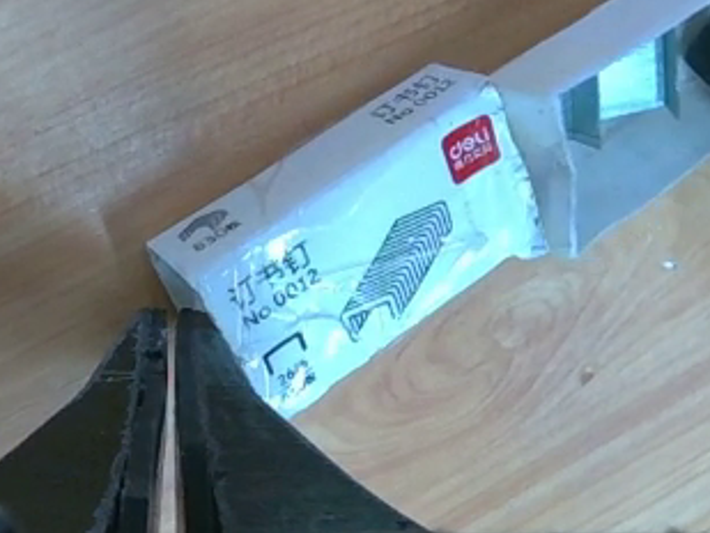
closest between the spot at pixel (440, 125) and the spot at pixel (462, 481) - the spot at pixel (440, 125)
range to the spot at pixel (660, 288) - 218 millimetres
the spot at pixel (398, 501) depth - 199 millimetres
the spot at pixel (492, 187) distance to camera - 154 millimetres
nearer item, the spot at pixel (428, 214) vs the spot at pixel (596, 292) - the spot at pixel (428, 214)
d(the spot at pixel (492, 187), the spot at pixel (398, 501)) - 74 millimetres
